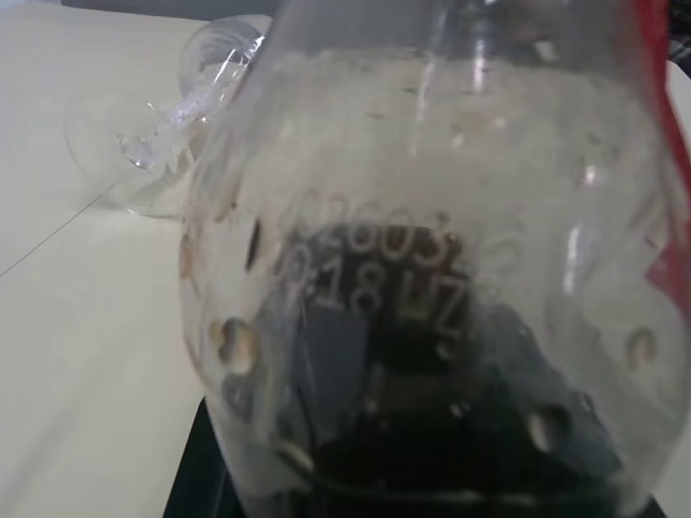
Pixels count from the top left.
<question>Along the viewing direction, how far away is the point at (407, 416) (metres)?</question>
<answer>0.066</answer>
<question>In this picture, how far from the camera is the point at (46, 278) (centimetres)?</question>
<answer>20.0</answer>
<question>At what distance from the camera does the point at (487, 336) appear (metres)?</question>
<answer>0.110</answer>
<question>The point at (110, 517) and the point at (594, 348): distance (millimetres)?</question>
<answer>150</answer>
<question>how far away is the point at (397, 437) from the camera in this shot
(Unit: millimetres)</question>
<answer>62</answer>
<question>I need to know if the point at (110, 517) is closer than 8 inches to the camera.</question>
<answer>Yes.</answer>
